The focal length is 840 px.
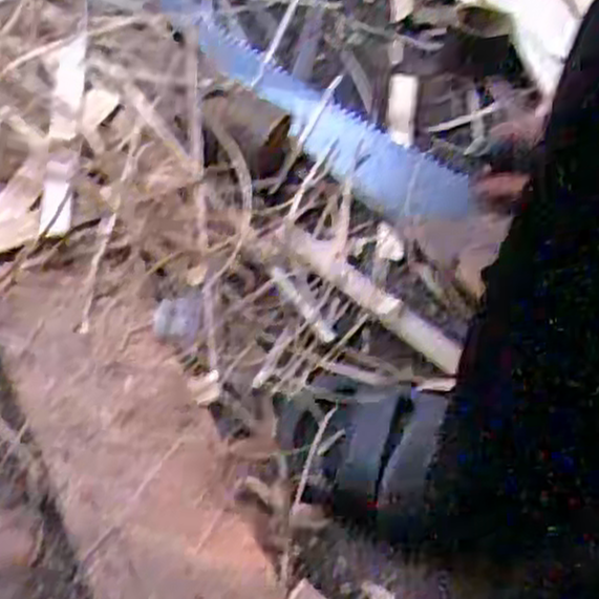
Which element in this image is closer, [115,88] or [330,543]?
[330,543]

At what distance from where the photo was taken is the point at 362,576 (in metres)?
0.639

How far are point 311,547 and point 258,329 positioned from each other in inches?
6.94

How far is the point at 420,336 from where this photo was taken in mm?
738

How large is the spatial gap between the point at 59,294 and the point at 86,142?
0.434 ft

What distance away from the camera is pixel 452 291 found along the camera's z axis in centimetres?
75.3

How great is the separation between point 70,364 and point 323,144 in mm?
326

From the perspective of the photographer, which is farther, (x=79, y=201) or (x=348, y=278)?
(x=348, y=278)

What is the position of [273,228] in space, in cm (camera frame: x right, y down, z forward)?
(-2.4, -6.4, 74.5)

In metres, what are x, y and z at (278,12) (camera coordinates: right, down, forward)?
(-0.023, -0.313, 0.906)

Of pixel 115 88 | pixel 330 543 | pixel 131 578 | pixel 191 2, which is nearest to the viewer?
pixel 131 578

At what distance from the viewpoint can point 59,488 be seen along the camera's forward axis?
57.6cm

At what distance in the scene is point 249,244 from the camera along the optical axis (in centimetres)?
72.8

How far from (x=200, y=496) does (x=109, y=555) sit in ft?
0.261

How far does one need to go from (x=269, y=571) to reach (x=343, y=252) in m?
0.292

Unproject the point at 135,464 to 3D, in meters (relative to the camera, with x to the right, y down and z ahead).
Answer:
(-0.118, 0.118, 0.601)

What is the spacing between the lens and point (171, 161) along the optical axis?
2.306ft

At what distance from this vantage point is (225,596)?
1.875 ft

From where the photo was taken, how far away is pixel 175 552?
0.576 m

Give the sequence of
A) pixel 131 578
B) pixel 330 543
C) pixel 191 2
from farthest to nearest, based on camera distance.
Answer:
pixel 191 2
pixel 330 543
pixel 131 578

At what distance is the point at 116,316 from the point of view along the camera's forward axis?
0.647 m

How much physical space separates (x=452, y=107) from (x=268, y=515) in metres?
0.461
